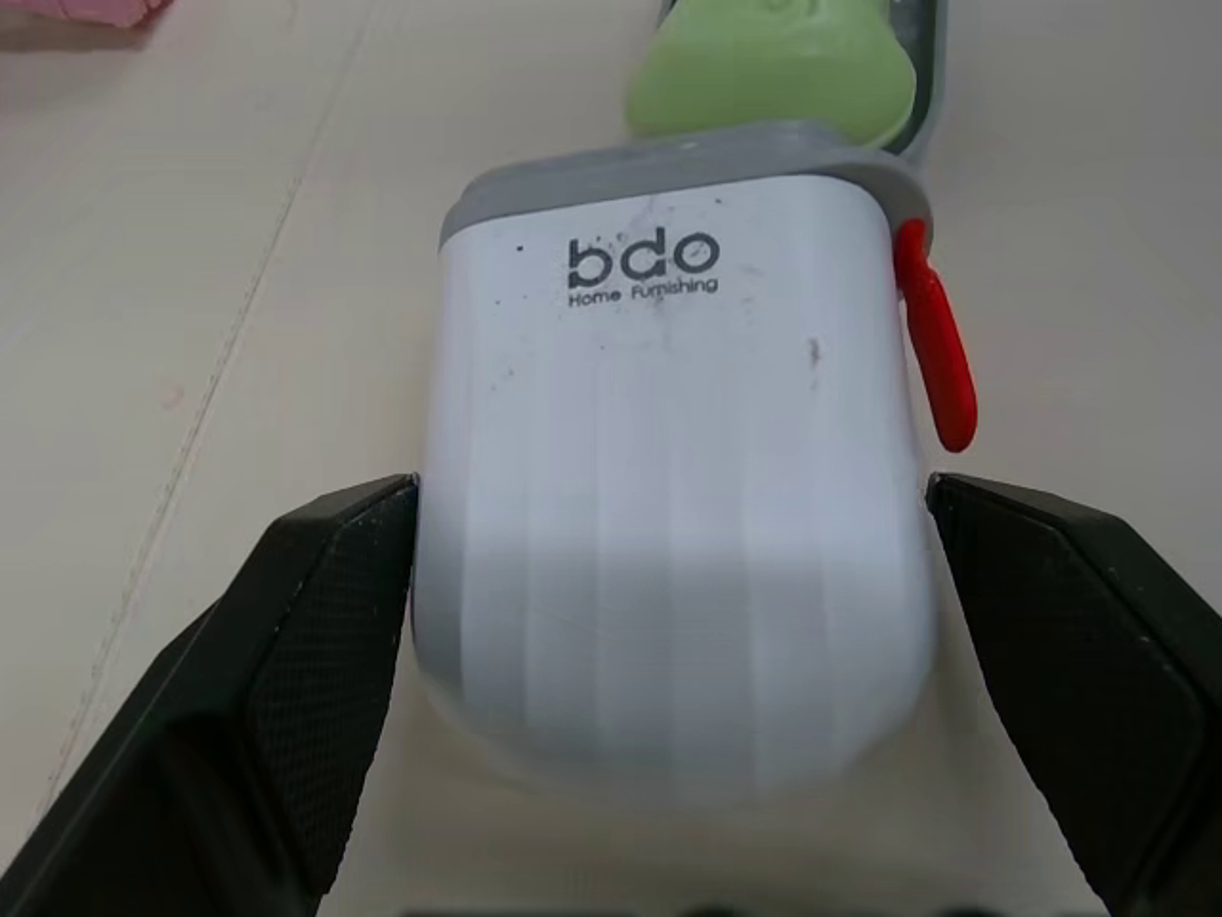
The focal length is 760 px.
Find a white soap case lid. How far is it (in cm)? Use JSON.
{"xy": [673, 533], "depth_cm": 8.1}
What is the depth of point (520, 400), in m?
0.090
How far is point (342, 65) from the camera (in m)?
0.192
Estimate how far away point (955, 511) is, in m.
0.093
